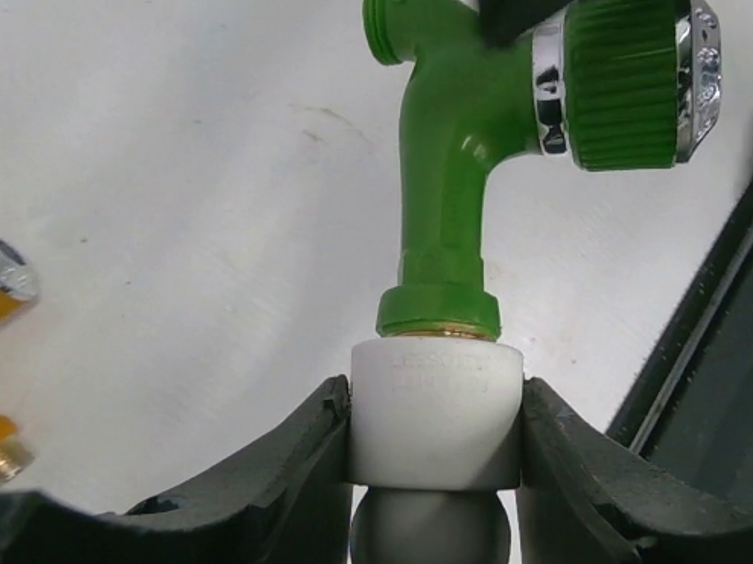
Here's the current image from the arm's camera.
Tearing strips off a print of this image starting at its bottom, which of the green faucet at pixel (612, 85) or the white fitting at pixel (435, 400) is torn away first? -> The white fitting
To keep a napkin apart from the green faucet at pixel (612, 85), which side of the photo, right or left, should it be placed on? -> Left
